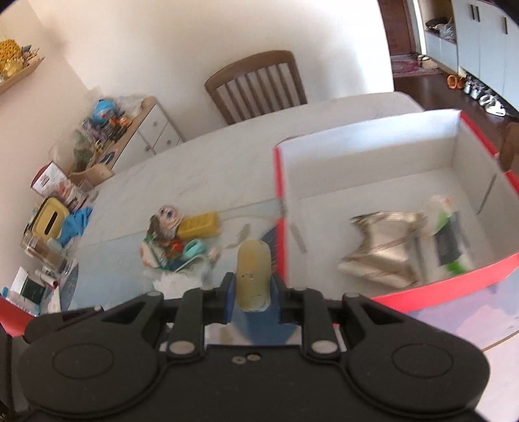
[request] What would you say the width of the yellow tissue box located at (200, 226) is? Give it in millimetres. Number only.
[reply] 40
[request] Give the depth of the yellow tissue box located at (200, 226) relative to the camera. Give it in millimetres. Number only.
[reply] 394
